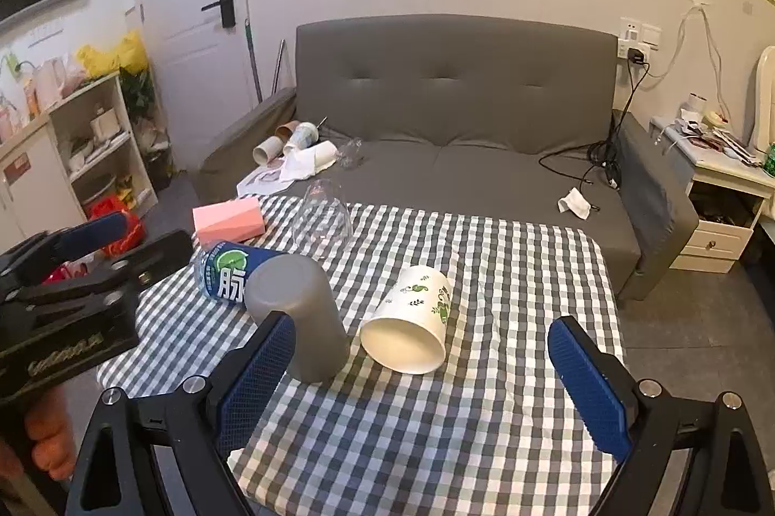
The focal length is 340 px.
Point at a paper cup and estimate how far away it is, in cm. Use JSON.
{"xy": [403, 337], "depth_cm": 28.6}
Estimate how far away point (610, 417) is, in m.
0.06
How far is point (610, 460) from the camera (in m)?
0.19
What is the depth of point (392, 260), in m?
0.39
